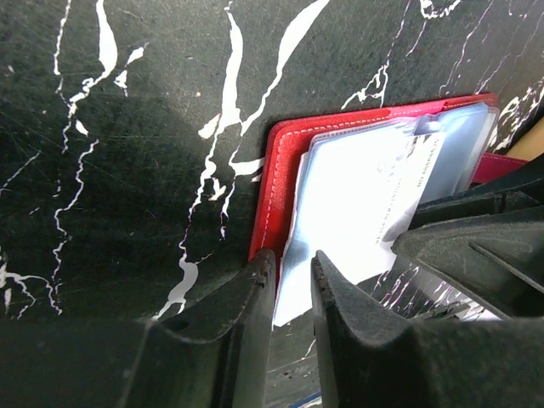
Guess how far pixel (x=176, y=286) is from the lens. Measure in meters.
Answer: 0.131m.
depth from camera for pixel (x=473, y=35)
Measure in meters.
Answer: 0.155m.
Guess how far pixel (x=141, y=186) is from the lens. Measure in meters.
Answer: 0.101m.
pixel (x=222, y=261) further from lens than pixel (x=315, y=375)
Answer: Nope.
depth check: pixel (x=266, y=207) vs pixel (x=8, y=121), which is farther
Answer: Pixel (x=266, y=207).
